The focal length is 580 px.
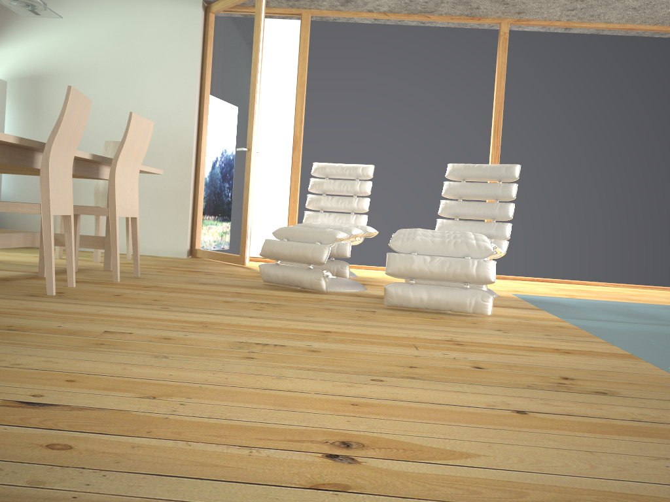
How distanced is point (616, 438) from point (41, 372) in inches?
56.5

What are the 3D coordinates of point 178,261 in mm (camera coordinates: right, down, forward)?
(-1385, 244, 5147)

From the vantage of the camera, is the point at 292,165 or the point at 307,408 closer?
the point at 307,408

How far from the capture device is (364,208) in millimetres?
5016

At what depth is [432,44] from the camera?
5505 mm

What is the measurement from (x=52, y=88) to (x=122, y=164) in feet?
8.80

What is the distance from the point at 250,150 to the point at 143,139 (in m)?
1.35

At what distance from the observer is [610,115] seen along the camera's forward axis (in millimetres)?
5424

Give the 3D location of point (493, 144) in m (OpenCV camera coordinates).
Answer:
(1.49, -0.84, 5.47)

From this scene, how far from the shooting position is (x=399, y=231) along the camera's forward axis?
3.49 m

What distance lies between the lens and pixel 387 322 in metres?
2.67

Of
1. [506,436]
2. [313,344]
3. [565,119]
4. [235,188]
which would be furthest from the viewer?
[565,119]

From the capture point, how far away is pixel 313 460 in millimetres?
1092

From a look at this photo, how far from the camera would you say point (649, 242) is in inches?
214

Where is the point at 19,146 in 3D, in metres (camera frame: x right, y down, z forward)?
(-1.57, -0.44, 2.90)

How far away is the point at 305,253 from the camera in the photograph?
3.55 m

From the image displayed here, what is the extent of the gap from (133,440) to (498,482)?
70cm

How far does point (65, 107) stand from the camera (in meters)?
2.79

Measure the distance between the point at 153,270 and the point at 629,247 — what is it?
168 inches

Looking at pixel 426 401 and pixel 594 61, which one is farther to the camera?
pixel 594 61

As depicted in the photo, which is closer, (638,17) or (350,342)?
(350,342)

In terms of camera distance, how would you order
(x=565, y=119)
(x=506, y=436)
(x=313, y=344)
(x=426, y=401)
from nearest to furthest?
(x=506, y=436), (x=426, y=401), (x=313, y=344), (x=565, y=119)

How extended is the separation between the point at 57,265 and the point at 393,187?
2.99 m
